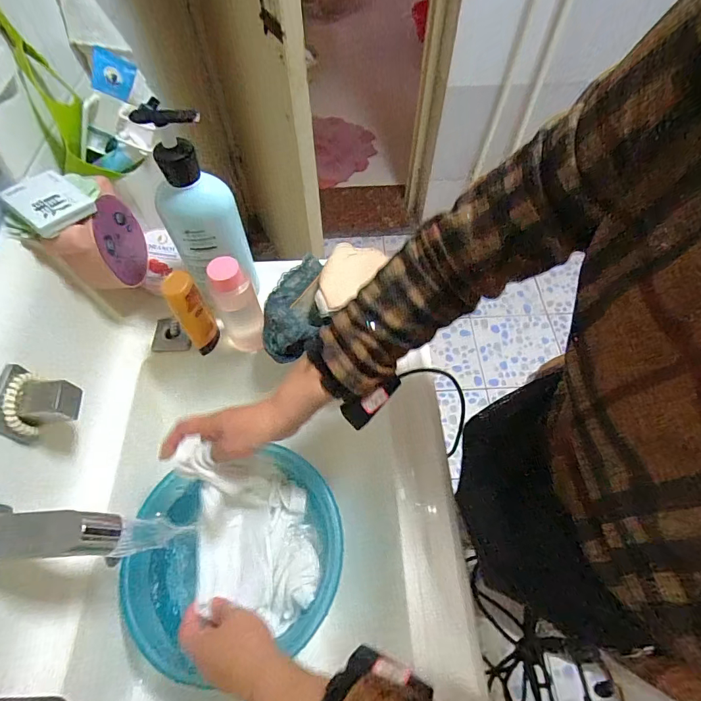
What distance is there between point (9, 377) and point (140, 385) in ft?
0.601

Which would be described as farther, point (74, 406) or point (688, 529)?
point (74, 406)

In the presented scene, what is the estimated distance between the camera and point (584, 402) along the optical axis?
0.884 feet

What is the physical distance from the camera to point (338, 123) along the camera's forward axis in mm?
1979

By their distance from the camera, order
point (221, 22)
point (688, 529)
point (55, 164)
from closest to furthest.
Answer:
1. point (688, 529)
2. point (55, 164)
3. point (221, 22)

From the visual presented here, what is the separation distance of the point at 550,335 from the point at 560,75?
0.814 metres

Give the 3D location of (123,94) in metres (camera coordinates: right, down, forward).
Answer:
(-0.320, -0.362, 0.568)

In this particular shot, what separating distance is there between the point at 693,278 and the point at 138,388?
0.596 meters

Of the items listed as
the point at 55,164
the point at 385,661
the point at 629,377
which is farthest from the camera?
the point at 55,164

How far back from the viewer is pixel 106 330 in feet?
1.782

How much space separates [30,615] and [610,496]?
0.524 m

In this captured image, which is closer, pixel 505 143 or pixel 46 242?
pixel 46 242

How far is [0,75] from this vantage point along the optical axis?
1.192 ft

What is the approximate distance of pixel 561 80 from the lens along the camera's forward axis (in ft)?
4.021

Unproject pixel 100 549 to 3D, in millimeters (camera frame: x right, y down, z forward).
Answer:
(-207, 165, 334)

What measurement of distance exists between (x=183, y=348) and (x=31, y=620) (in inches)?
13.01

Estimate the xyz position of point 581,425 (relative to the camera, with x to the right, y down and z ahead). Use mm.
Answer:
(161, 52, 280)

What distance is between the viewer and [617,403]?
9.20 inches

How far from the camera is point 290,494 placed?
53.9 cm

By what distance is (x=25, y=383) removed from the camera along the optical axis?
1.266 ft

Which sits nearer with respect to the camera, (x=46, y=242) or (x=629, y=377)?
(x=629, y=377)

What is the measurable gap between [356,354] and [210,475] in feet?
0.684

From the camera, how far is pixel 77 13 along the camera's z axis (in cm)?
59.5
